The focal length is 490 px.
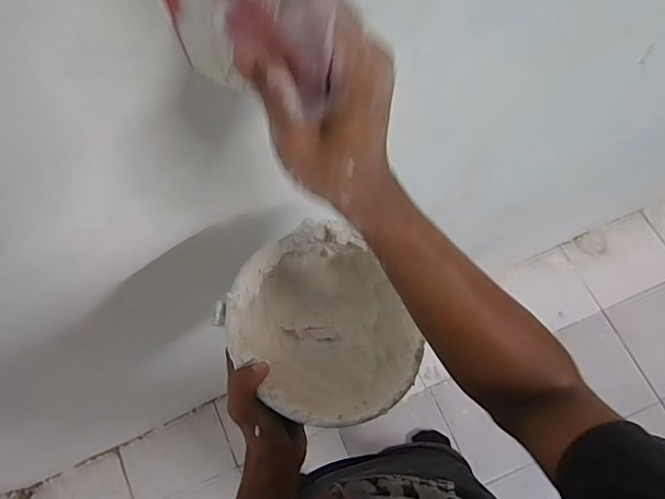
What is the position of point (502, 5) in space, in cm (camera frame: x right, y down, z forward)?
(49.8, -71.8, 156.8)

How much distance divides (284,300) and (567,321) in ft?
4.032

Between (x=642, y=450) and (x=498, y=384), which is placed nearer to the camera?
(x=498, y=384)

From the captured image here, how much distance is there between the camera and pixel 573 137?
1.653 meters

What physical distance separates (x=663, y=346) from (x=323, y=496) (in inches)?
54.65

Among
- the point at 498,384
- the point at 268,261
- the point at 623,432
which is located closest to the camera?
the point at 498,384

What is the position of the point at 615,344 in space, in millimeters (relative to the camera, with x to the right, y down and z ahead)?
(807, 280, 1435)

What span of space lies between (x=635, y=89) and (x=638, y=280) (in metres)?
0.558

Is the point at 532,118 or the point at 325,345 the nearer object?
the point at 325,345

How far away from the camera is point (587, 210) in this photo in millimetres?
1653

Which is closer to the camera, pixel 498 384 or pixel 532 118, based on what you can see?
pixel 498 384

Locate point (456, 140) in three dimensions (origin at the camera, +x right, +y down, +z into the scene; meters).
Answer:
(0.412, -0.359, 1.724)

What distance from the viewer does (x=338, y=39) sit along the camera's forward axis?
0.246 meters

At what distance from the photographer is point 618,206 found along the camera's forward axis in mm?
1612

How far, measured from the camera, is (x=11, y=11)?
554 millimetres

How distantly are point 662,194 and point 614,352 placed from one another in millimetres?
511

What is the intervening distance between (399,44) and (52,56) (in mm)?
1237

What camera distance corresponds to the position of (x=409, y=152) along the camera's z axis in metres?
1.704

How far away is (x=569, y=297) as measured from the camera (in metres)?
1.492

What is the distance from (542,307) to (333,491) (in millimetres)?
1222

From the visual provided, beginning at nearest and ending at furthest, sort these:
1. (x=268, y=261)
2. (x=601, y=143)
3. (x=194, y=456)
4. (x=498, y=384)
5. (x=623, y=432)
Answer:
(x=498, y=384) → (x=268, y=261) → (x=194, y=456) → (x=623, y=432) → (x=601, y=143)

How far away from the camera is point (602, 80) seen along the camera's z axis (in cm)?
157.6

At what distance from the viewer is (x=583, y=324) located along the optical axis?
146.7 cm
